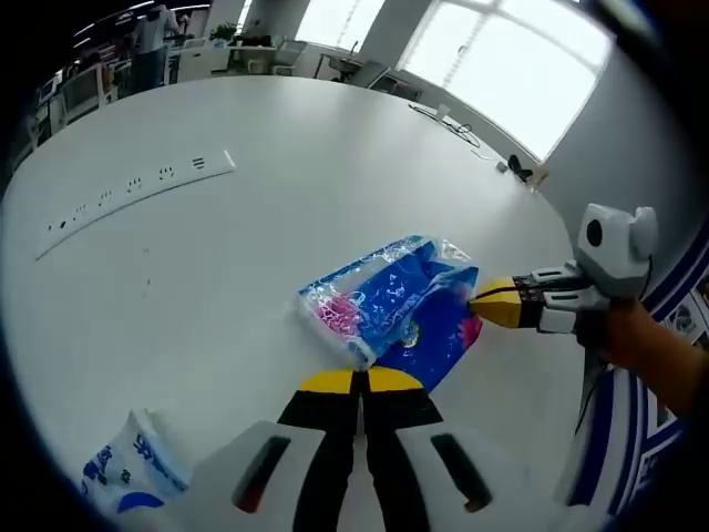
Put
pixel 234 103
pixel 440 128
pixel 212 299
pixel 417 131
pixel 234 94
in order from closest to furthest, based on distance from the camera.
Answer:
1. pixel 212 299
2. pixel 234 103
3. pixel 234 94
4. pixel 417 131
5. pixel 440 128

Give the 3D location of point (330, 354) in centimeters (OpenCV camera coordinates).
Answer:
(-2.0, 5.8, 14.2)

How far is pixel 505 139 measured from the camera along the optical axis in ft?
4.892

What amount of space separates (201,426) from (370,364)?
0.350 feet

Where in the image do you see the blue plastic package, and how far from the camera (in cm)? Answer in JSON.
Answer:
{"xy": [390, 314], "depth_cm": 13.5}

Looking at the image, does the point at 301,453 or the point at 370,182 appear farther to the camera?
the point at 370,182

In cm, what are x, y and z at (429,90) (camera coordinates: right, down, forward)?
(66.0, -167.3, 173.1)

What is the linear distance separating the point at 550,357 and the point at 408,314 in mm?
265

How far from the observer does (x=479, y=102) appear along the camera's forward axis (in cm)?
153.0

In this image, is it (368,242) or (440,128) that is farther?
(440,128)

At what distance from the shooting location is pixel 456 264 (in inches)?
6.87

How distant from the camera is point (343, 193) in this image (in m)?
0.252

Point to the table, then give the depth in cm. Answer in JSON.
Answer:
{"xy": [222, 266], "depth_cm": 14.8}

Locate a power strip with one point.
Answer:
[132,191]

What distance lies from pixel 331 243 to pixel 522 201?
2.450 feet

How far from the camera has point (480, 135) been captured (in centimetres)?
163.0

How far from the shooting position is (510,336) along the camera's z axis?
0.706 feet

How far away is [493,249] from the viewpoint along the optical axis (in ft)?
1.027

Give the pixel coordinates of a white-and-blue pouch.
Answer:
(122, 476)

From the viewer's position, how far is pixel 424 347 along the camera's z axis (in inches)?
5.43

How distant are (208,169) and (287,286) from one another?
17.0cm
